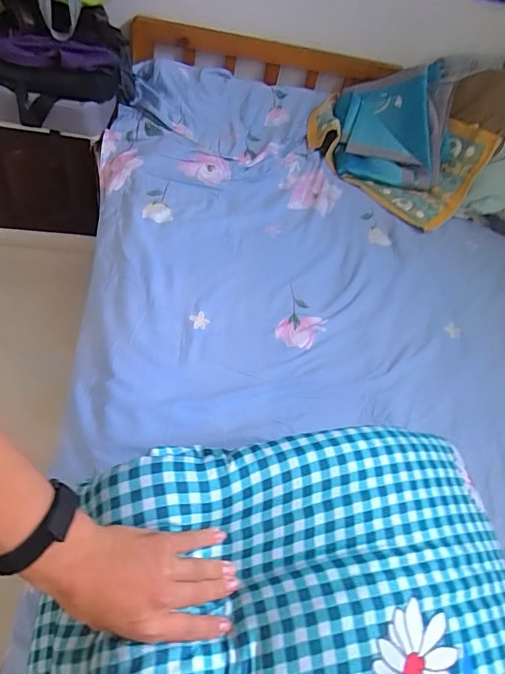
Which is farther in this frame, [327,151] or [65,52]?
[327,151]

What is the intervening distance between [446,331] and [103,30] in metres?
1.212

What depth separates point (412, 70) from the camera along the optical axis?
120.7 cm

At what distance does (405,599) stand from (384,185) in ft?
3.573

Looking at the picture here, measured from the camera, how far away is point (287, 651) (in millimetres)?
406

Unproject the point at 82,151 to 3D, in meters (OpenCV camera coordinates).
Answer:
(-0.485, -0.529, 1.277)

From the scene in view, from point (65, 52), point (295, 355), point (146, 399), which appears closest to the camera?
point (146, 399)

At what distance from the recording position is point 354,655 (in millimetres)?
403

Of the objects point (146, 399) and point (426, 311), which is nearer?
point (146, 399)

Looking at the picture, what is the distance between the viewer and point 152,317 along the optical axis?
88.4cm

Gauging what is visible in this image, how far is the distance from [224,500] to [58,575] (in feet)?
0.522

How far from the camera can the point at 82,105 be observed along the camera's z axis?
1.162 m

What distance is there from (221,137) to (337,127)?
0.330m

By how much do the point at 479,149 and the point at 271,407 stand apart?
0.930 meters

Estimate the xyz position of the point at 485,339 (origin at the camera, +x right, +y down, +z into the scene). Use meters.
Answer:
(0.528, 0.004, 1.021)

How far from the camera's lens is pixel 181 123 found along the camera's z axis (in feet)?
4.222

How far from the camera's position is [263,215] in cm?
111.0

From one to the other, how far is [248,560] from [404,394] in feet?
1.794

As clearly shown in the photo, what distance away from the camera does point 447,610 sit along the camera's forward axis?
17.51 inches

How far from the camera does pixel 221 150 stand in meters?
1.249

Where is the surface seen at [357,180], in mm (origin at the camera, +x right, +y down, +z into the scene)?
(300, -448, 1273)

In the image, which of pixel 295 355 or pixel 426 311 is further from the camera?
pixel 426 311

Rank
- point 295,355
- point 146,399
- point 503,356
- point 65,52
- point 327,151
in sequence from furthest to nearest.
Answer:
1. point 327,151
2. point 65,52
3. point 503,356
4. point 295,355
5. point 146,399
